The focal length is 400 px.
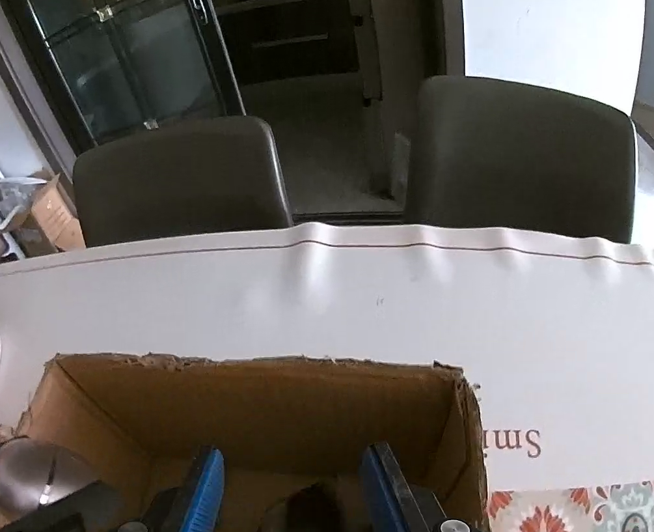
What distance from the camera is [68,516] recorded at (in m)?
0.086

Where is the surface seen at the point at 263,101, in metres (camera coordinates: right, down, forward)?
(-0.424, -1.205, 2.704)

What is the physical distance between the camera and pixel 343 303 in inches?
15.27

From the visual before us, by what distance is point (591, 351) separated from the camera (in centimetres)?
31.2

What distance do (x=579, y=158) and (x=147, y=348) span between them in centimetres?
64.0

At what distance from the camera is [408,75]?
1283 mm

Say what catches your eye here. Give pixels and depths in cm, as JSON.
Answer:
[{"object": "open cardboard box", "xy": [258, 391], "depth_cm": 18.1}, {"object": "white cloth", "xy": [479, 318], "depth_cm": 35.5}]

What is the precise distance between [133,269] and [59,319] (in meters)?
0.121

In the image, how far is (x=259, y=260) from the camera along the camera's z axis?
447 millimetres

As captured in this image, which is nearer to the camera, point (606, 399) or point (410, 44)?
point (606, 399)

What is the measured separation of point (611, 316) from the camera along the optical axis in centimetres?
33.7

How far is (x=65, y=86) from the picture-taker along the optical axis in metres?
1.202

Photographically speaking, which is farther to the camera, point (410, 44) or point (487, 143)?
point (410, 44)

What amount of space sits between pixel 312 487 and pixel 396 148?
1430mm

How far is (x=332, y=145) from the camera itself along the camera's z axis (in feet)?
6.732

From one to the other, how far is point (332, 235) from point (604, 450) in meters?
0.354

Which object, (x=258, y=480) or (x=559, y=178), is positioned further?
(x=559, y=178)

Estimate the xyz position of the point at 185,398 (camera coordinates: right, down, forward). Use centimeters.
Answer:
(-7.5, 6.9, 19.6)
